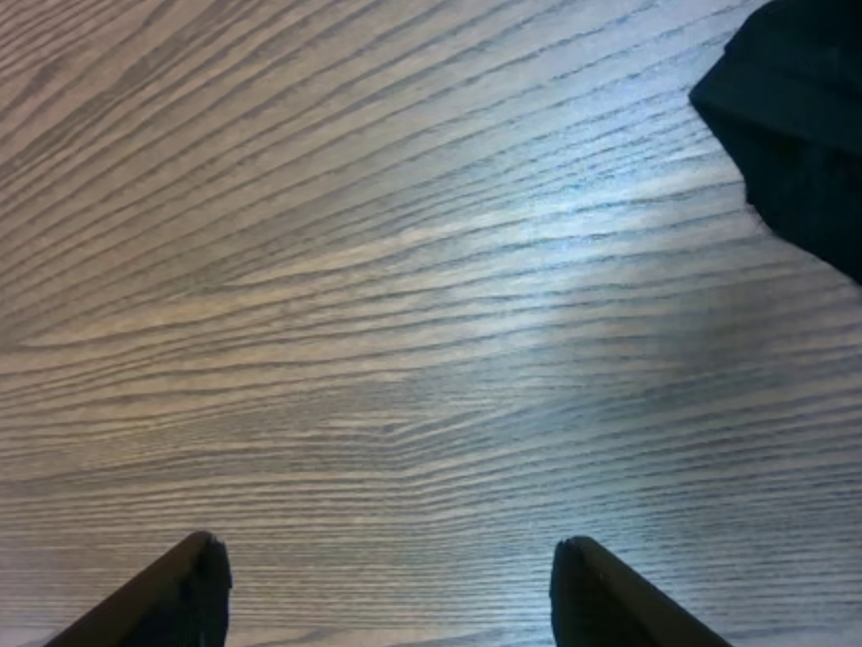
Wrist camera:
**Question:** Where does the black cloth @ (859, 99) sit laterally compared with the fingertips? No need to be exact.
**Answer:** Right: 12 cm

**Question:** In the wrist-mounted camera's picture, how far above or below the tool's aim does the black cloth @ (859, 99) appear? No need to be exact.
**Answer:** Up: 6 cm

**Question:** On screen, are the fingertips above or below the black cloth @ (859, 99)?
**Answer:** Below

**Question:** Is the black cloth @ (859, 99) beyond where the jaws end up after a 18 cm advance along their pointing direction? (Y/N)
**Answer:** N

